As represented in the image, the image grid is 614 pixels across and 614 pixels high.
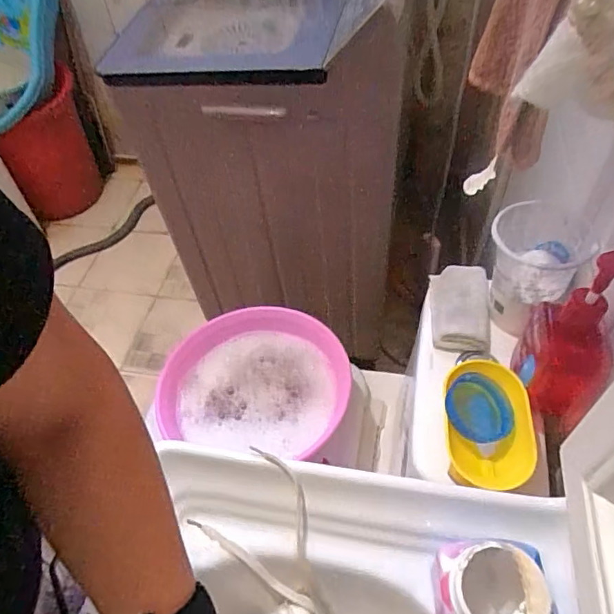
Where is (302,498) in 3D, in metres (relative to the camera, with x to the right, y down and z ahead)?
(-0.004, 0.205, 0.541)

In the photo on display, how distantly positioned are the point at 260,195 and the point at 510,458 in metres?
0.765

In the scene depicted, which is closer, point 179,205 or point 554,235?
point 554,235

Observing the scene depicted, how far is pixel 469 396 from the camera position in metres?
0.587

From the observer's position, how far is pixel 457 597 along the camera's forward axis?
0.391m

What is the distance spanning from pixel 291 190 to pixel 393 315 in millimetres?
540

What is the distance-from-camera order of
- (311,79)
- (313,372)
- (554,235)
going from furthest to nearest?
(313,372), (311,79), (554,235)

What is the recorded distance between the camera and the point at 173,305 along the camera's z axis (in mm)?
2023

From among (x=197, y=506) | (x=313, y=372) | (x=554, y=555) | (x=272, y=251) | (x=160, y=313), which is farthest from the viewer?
(x=160, y=313)

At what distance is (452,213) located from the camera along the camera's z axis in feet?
4.042

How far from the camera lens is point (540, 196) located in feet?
2.153

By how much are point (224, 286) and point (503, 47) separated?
107.0 centimetres

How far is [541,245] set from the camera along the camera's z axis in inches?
26.67

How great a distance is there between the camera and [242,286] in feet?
4.493

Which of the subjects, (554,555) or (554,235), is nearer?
(554,555)

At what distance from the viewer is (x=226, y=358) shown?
38.16 inches

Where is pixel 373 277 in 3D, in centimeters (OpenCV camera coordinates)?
(18.3, -8.1, 137.5)

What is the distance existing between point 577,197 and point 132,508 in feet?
2.000

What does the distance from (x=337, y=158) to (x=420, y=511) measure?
71.6cm

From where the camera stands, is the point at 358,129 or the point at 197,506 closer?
the point at 197,506

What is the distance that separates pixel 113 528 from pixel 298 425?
543 millimetres

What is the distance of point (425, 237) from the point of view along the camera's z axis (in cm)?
129.6

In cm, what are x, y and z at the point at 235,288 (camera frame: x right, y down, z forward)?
(-19.3, -5.1, 137.8)
